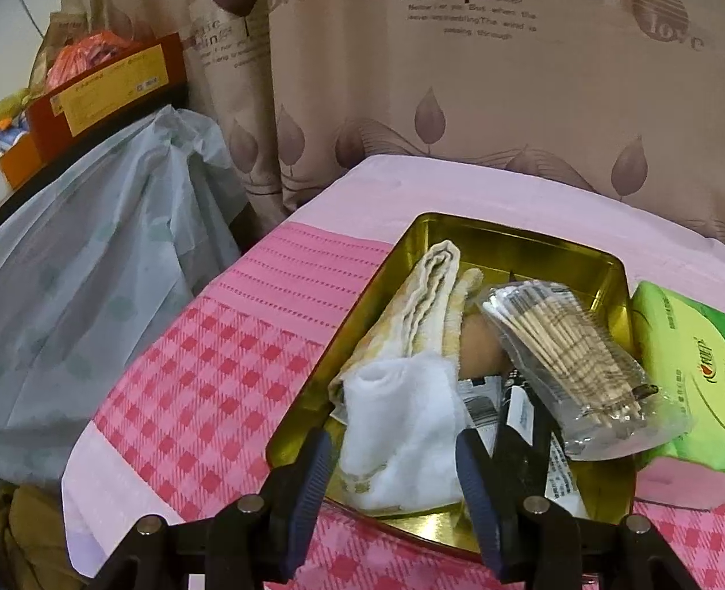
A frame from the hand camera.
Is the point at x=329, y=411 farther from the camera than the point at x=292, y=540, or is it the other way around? the point at x=329, y=411
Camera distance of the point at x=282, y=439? 162 mm
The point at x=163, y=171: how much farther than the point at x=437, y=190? 174 mm
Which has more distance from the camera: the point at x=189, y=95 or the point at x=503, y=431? the point at x=189, y=95
